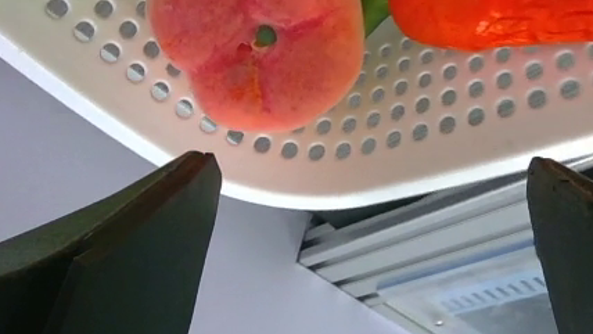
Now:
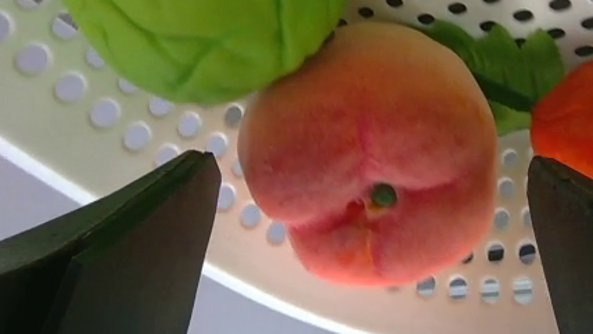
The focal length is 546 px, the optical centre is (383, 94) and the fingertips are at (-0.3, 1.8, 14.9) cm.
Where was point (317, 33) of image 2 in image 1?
out of view
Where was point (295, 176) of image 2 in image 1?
[191, 10]
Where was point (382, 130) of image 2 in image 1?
out of view
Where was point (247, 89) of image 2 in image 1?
out of view
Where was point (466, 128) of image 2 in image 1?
out of view
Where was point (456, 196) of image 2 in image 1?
[323, 31]
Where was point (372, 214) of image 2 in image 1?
[257, 52]
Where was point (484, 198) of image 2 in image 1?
[349, 38]
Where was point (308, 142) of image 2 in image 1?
out of view
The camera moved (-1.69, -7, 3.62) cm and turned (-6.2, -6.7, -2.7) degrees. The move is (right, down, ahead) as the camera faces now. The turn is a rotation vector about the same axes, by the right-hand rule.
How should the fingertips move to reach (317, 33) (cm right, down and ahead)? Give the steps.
Match in image 1: out of view, so can't triangulate
Depth by eye ≈ 13.5 cm
Right of the camera = (x − centre x) × depth / focal length = (317 − 383) × 13.5 / 546 = -1.6 cm
Down from the camera = (y − centre y) × depth / focal length = (33 − 94) × 13.5 / 546 = -1.5 cm
Offset = (right, down, depth) − fingertips = (-1.6, -1.5, 13.5) − (-0.3, 1.8, 14.9) = (-1.3, -3.3, -1.4) cm
Is that point where the fingertips would close? no
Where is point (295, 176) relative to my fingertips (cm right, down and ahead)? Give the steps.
Match in image 1: (191, 10)
Lens distortion: small
With the camera's turn undone = (191, 10) rotated by (6.2, 6.7, 2.7) degrees = (262, -55)
Shift in y = -55 − 176 = -231 px
Pixels from centre = -55 − 94 = -149 px
Depth = (focal length × move down − pixels from centre × move ahead) / shift = (546 × (-7) − (-149) × 3.62) / (-231) = (-3822 − (-539.38)) / (-231) = -3282.62 / (-231) = 14.2 cm
Right of the camera = (x − centre x) × depth / focal length = (295 − 383) × 14.2 / 546 = -2.3 cm
Down from the camera = (y − centre y) × depth / focal length = (176 − 94) × 14.2 / 546 = 2.1 cm
Offset = (right, down, depth) − fingertips = (-2.3, 2.1, 14.2) − (-0.3, 1.8, 14.9) = (-2.0, 0.3, -0.7) cm
Is that point where the fingertips would close? yes
